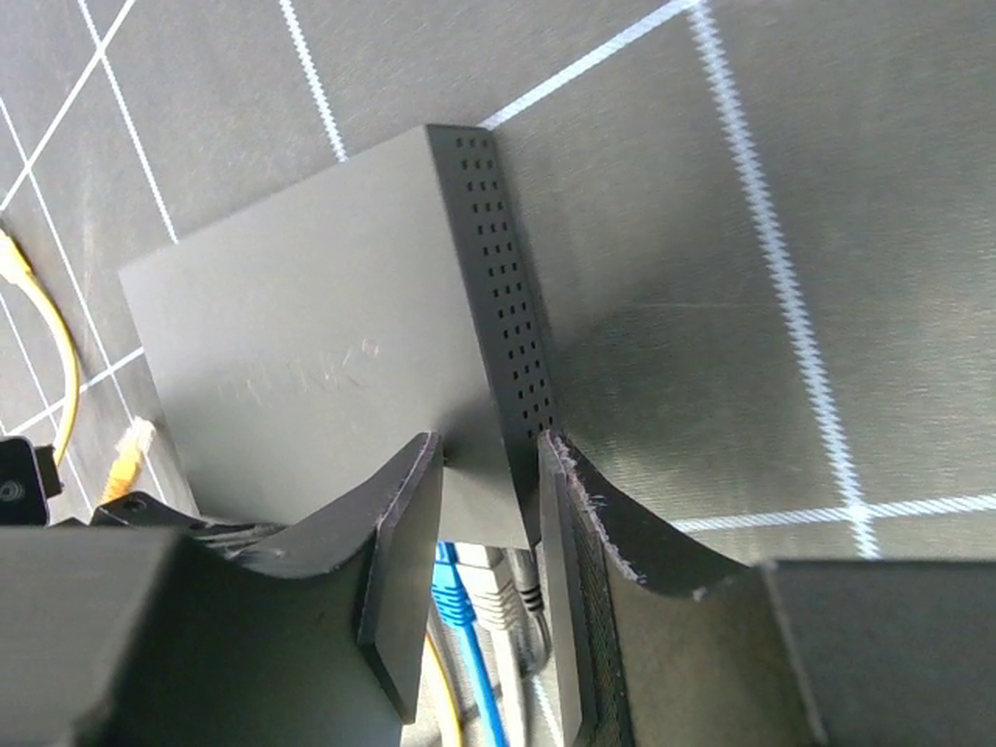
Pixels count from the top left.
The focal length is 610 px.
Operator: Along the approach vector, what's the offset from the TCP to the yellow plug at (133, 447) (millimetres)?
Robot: 85
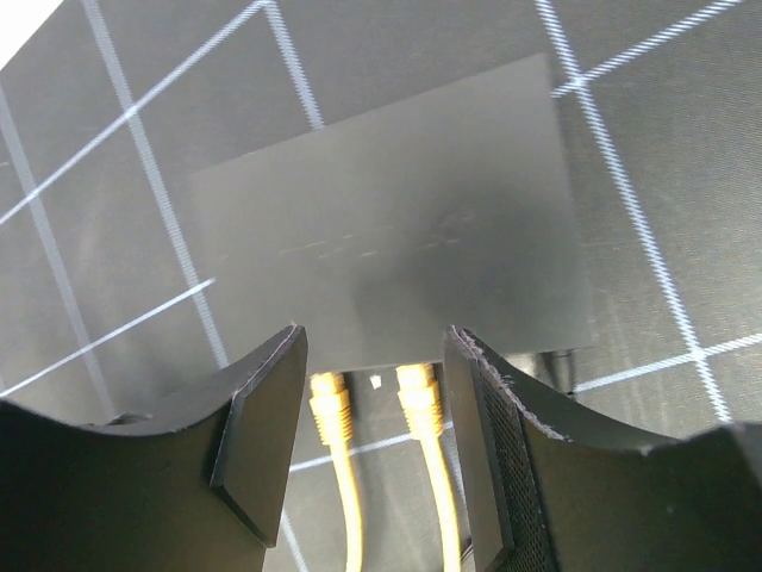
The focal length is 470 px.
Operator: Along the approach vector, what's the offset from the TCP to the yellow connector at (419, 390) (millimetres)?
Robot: 8
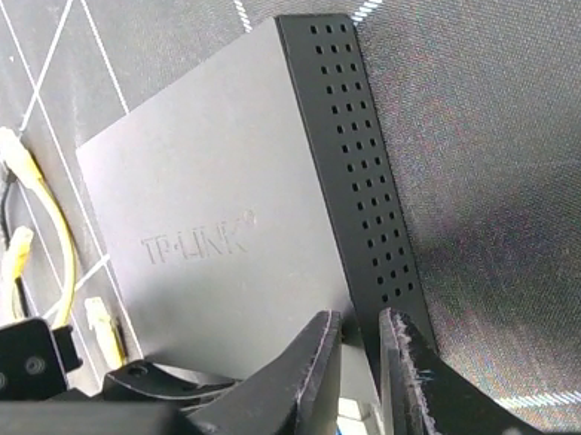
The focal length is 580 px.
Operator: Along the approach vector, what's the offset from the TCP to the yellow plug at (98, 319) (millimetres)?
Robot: 114
